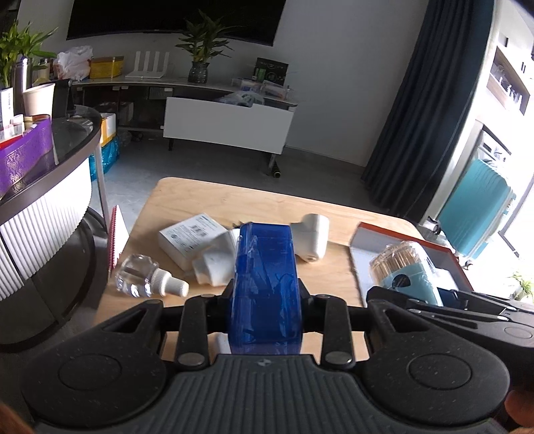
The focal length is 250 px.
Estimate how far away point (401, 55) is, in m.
1.151
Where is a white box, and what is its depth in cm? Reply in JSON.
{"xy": [186, 238], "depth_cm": 28.2}
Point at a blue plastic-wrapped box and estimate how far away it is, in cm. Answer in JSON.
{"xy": [266, 317], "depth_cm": 10.0}
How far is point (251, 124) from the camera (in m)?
1.060
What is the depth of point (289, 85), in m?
1.320
